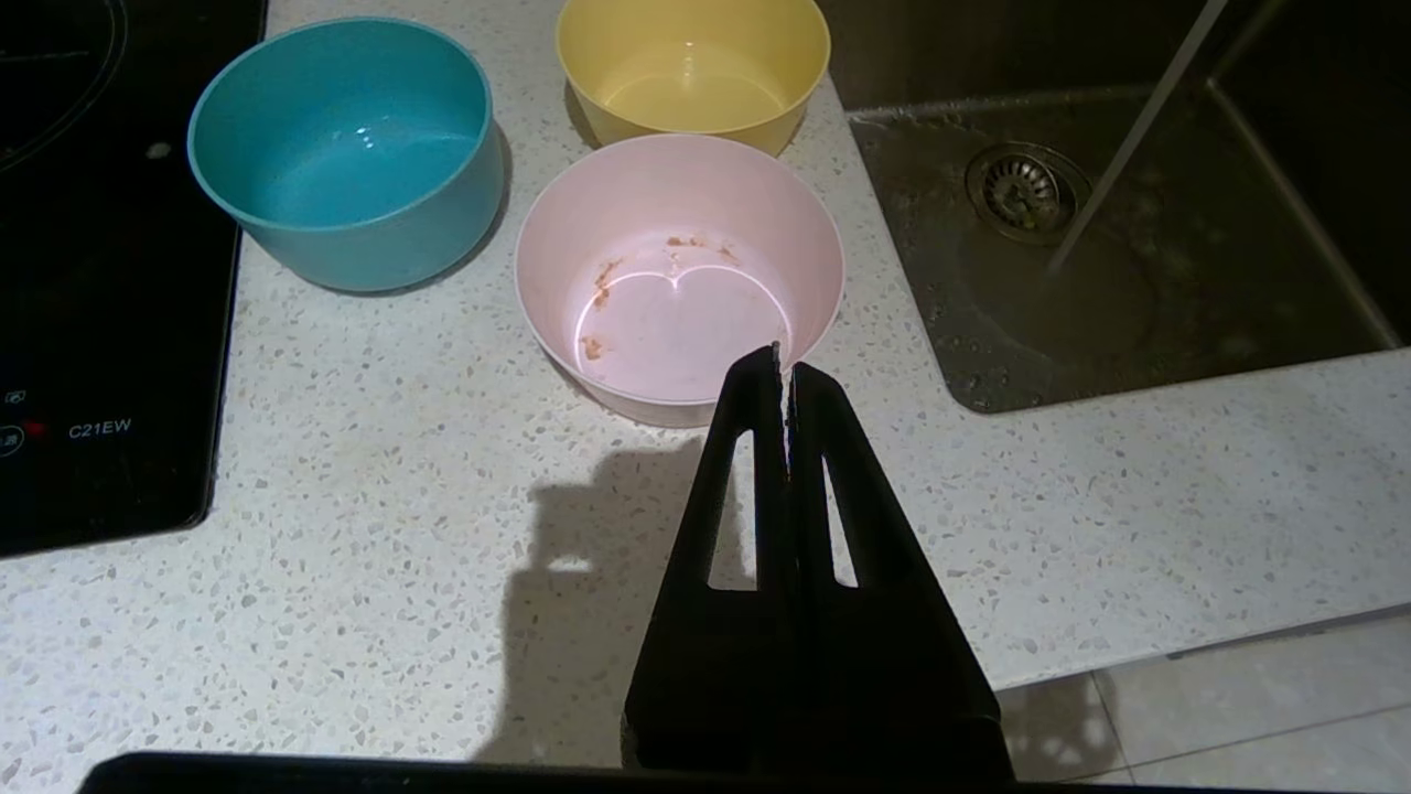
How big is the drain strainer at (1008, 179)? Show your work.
Actual span ≈ 10.3 cm
Edge pixels: (975, 158), (1071, 219)
Span in pixels = √((1071 − 975)² + (219 − 158)²) = 114 px
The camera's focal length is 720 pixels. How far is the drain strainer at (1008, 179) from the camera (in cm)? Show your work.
Distance = focal length × actual span / span in pixels = 720 × 10.3 / 114 = 65.1 cm
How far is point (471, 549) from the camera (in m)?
0.266
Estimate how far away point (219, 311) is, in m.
0.299
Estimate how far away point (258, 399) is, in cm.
28.8
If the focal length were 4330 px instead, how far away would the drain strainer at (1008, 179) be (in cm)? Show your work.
Distance = focal length × actual span / span in pixels = 4330 × 10.3 / 114 = 391.2 cm
